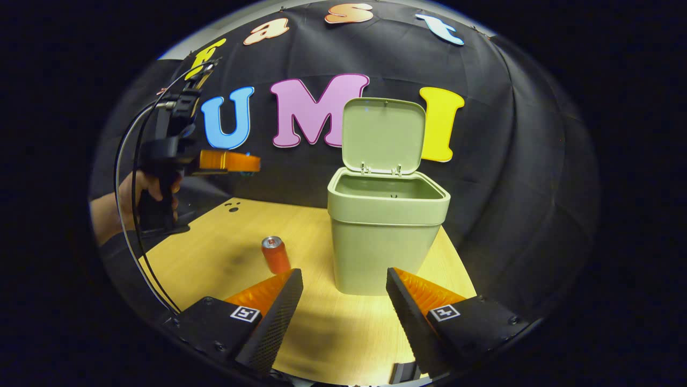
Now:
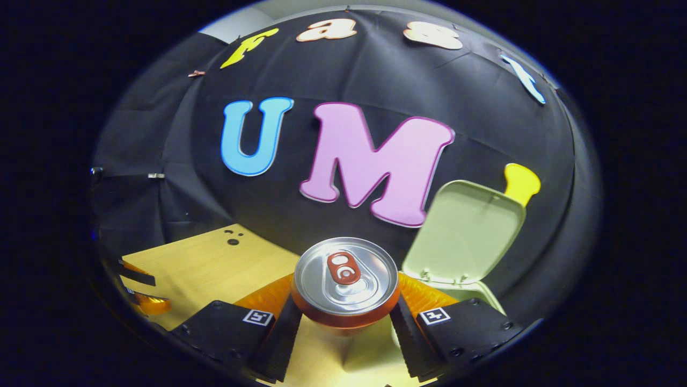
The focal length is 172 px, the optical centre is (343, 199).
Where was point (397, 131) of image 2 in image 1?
[328, 87]
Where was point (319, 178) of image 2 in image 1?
[284, 131]
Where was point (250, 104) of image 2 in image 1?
[221, 98]
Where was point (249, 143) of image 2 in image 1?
[229, 125]
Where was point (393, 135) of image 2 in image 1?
[326, 89]
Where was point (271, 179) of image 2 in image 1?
[251, 144]
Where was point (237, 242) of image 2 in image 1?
[237, 208]
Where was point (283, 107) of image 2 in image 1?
[247, 93]
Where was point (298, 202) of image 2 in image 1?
[274, 154]
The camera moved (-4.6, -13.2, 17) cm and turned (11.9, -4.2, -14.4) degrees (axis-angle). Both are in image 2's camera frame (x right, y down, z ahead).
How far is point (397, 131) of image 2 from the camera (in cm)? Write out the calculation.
Match in image 1: (328, 87)
Lens distortion: too large to triangulate
Depth ≈ 35.6 cm
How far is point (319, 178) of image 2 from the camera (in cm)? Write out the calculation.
Match in image 1: (284, 131)
Lens distortion: too large to triangulate
Depth ≈ 45.5 cm
